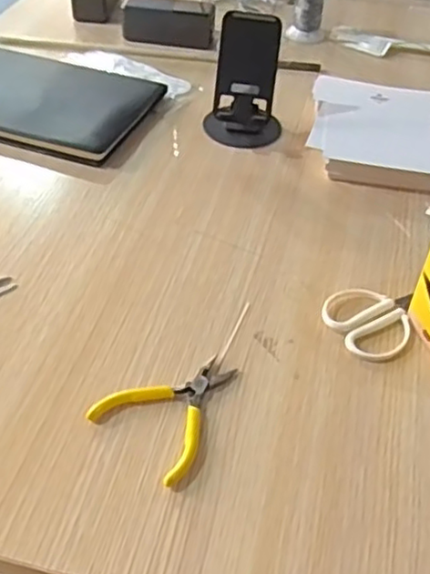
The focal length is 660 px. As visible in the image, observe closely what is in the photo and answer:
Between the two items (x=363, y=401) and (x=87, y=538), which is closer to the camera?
(x=87, y=538)

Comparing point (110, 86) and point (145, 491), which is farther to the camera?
point (110, 86)

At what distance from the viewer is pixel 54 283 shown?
1.980ft

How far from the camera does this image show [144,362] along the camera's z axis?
0.549 meters

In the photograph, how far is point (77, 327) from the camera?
0.569 m

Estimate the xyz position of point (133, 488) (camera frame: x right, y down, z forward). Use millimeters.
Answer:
(-57, 141, 465)

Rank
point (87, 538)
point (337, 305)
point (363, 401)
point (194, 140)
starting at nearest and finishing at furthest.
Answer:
1. point (87, 538)
2. point (363, 401)
3. point (337, 305)
4. point (194, 140)

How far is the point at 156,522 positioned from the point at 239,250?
0.940ft

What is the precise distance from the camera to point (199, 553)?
0.435 metres

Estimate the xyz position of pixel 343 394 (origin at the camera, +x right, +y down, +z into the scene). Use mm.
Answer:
(104, 86, 529)

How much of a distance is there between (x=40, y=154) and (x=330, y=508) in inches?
19.63

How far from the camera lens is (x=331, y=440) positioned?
499 millimetres

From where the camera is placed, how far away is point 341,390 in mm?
531

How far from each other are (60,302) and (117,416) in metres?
0.133

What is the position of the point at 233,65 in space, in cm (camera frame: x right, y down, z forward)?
(2.1, -25.0, 74.0)

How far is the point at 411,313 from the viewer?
583 mm

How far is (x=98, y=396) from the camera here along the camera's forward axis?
1.715ft

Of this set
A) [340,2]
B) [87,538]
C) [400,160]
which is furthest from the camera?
[340,2]

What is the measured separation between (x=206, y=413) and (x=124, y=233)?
226 millimetres

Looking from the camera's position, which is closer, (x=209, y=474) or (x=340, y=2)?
(x=209, y=474)

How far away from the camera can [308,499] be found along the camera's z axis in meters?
0.465

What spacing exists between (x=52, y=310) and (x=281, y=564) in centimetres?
28.7

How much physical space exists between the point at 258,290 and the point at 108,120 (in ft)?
1.067
